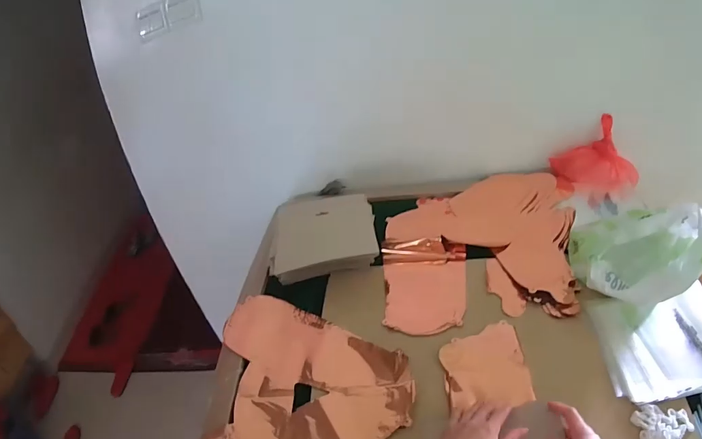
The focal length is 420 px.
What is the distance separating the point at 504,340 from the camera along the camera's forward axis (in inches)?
24.28

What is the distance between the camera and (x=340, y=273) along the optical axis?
83.0cm

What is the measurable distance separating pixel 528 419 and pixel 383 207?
62.9 centimetres

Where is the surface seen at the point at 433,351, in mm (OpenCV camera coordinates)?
(127, 208, 628)

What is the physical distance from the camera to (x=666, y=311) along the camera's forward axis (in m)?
0.577

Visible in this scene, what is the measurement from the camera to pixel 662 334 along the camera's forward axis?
542 mm

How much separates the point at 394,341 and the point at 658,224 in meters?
0.499

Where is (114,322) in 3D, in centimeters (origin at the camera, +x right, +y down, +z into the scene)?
(-140.5, 50.5, 210.1)

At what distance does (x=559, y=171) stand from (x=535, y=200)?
0.112 meters

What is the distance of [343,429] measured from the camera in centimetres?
54.5

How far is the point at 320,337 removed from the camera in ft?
2.316

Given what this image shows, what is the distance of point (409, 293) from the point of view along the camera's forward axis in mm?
753

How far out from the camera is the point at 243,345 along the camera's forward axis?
2.384ft

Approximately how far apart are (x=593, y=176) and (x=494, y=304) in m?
0.464

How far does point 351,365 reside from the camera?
2.090ft

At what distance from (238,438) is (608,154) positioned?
1.016 metres

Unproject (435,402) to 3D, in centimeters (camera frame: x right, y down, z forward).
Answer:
(11.6, 26.2, 55.3)

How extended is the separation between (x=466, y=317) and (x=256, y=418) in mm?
389
